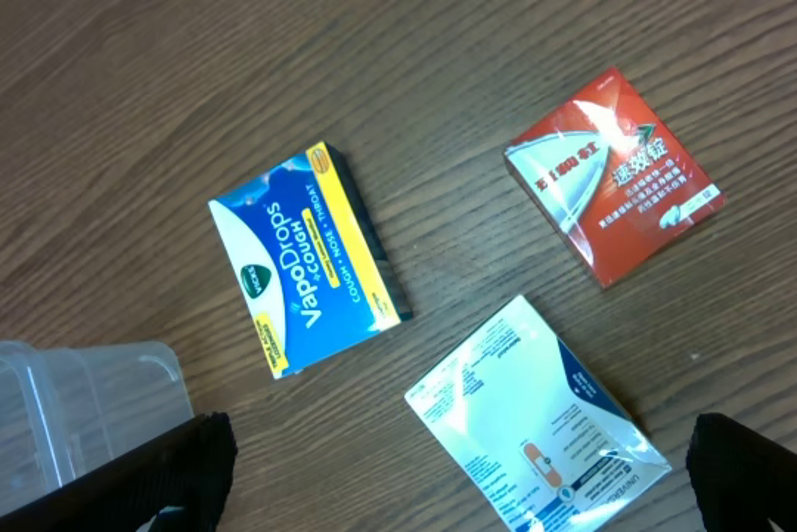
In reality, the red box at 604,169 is 7.1 cm wide.
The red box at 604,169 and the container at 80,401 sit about 27.5 cm from each other.
